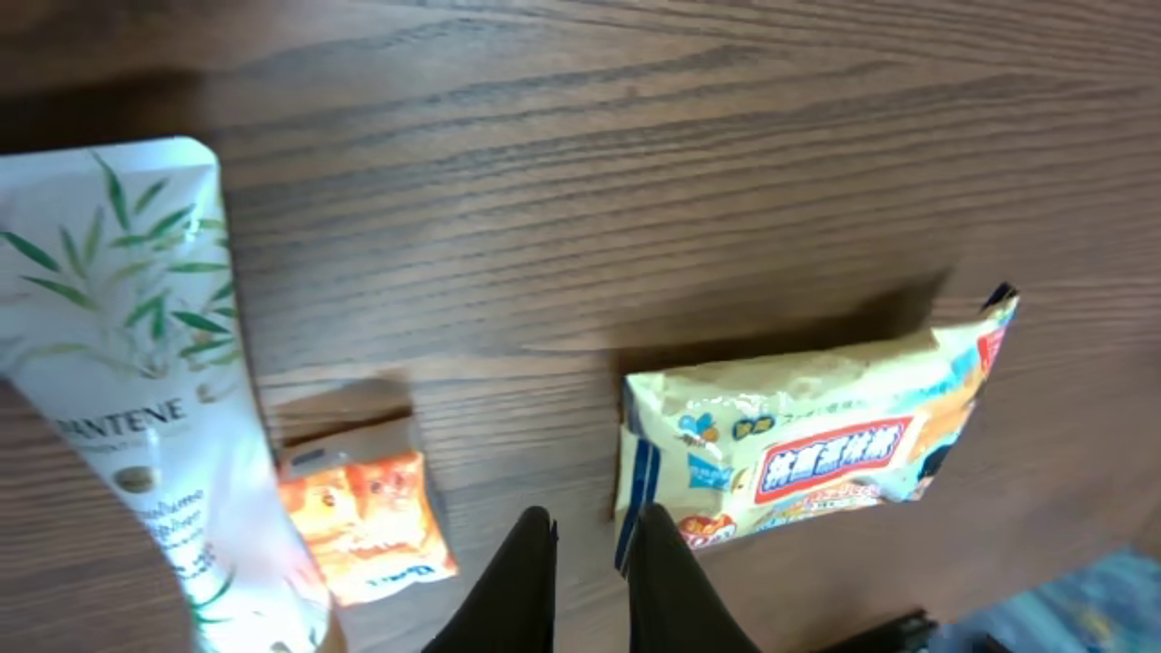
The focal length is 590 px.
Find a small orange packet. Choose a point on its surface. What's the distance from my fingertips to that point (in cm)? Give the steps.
Where the fingertips would meet: at (576, 536), depth ≈ 9.5 cm
Small orange packet: at (360, 517), depth ≈ 21.8 cm
Ahead = object depth - fingertip depth = 21.8 - 9.5 = 12.3 cm
Right of the fingertips ≈ -8.2 cm
Down from the fingertips ≈ 3.7 cm
Straight-line distance = √(ahead² + right² + down²) = √(12.3² + (-8.2)² + 3.7²) = 15.2 cm
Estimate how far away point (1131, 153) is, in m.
0.347
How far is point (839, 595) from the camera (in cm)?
49.3
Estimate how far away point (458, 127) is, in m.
0.193
